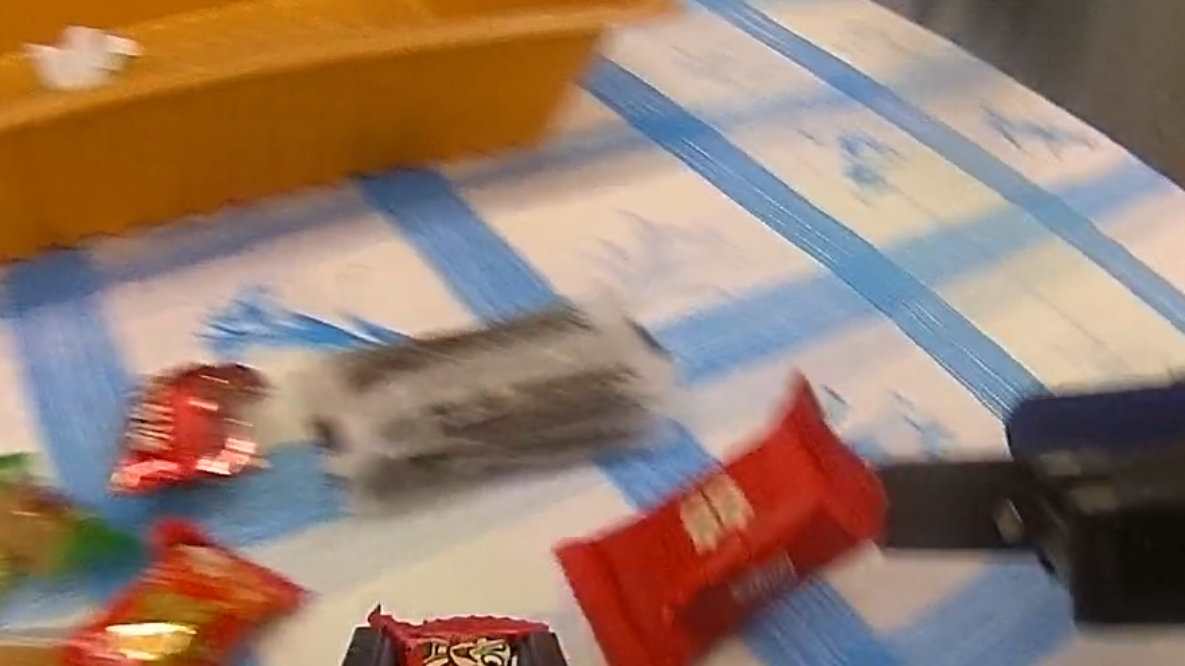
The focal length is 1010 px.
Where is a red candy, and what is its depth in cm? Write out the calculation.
Location: (661, 587)
Edge pixels: (593, 630), (852, 454)
Size in the image = sqrt((852 - 593)**2 + (630 - 454)**2) = 313 px
True size ~ 6.3 cm
Distance = focal length * true size / size in the image = 1010 * 6.3 / 313 = 20.3 cm
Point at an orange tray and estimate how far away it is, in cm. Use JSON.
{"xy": [407, 47], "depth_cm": 27.7}
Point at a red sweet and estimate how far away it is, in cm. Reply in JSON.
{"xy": [191, 429], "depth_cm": 22.5}
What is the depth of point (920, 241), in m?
0.325
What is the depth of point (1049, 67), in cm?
117.8
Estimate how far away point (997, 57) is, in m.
1.303
